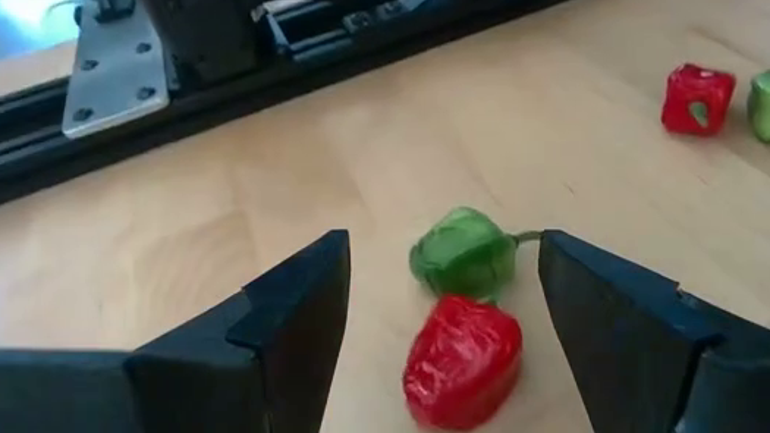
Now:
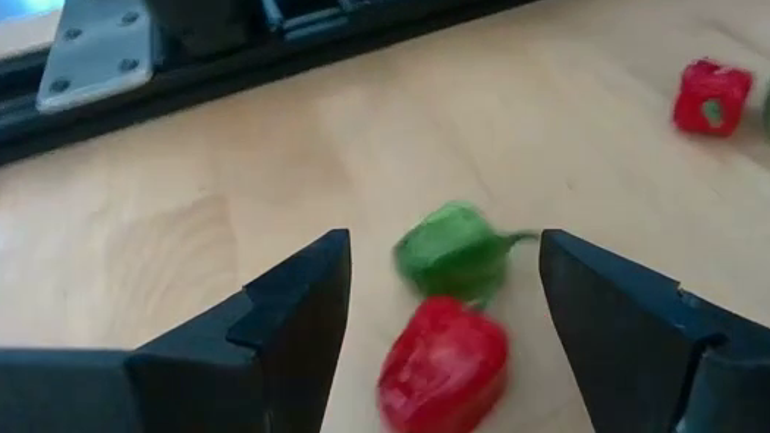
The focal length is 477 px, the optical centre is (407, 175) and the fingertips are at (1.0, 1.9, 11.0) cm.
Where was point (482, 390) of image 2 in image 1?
[498, 379]
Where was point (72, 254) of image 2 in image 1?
[105, 271]
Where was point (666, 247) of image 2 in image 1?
[666, 243]
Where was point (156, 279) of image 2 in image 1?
[185, 291]
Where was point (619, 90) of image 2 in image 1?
[612, 96]
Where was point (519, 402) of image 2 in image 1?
[533, 390]
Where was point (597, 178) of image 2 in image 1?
[595, 180]
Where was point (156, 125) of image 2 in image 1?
[174, 149]
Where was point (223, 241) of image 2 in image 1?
[245, 254]
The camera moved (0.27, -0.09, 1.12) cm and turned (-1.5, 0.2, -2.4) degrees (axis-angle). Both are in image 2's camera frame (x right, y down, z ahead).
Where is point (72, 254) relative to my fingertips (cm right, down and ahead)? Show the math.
Match in image 1: (105, 271)
Lens distortion: small
With the camera's turn undone = (105, 271) rotated by (1.5, -0.2, 2.4) degrees = (101, 246)
Shift in x = 101 - 72 = 29 px
Pixels from centre = 101 - 407 = -306 px
Depth = (focal length * move right - pixels from centre * move ahead) / shift = (477 * 0.27 - (-306) * 1.12) / 29 = (128.79 - (-342.72)) / 29 = 471.51 / 29 = 16.3 cm
Right of the camera ≈ -11.6 cm
Down from the camera ≈ 2.7 cm
From the fingertips = (right, down, depth) - fingertips = (-11.6, 2.7, 16.3) - (1.0, 1.9, 11.0) = (-12.6, 0.8, 5.3) cm
Between the fingers? no
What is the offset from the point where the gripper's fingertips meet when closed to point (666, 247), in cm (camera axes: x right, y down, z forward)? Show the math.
Match in image 1: (666, 243)
Lens distortion: small
With the camera's turn undone = (666, 243) rotated by (1.5, -0.2, 2.4) degrees = (660, 241)
Shift in x = 660 - 666 = -6 px, too small to triangulate
Depth by eye ≈ 14.3 cm
Right of the camera = (x - centre x) * depth / focal length = (666 - 407) * 14.3 / 477 = 7.8 cm
Down from the camera = (y - centre y) * depth / focal length = (247 - 175) * 14.3 / 477 = 2.2 cm
From the fingertips = (right, down, depth) - fingertips = (7.8, 2.2, 14.3) - (1.0, 1.9, 11.0) = (6.8, 0.3, 3.3) cm
Between the fingers? no
